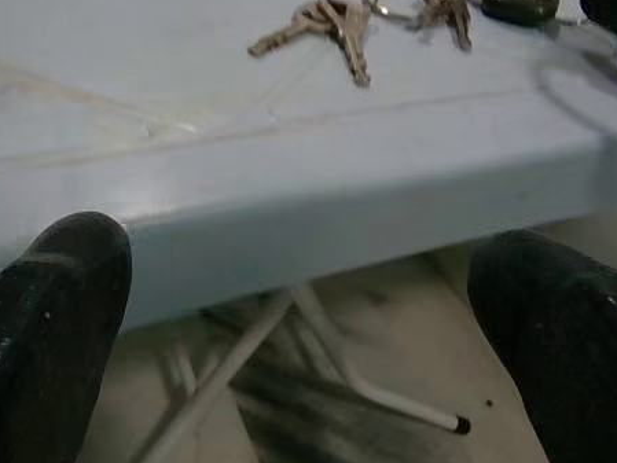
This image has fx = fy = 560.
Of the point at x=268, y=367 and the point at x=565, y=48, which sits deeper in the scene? The point at x=268, y=367 sits farther back.
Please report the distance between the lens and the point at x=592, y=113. The point at x=592, y=113 sits about 199 mm away.
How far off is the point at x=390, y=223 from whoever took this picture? 170 mm, roughly.
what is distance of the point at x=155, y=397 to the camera I'd estimate 859 mm.
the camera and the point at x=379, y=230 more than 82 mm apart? yep
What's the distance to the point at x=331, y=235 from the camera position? Depth: 162 mm.
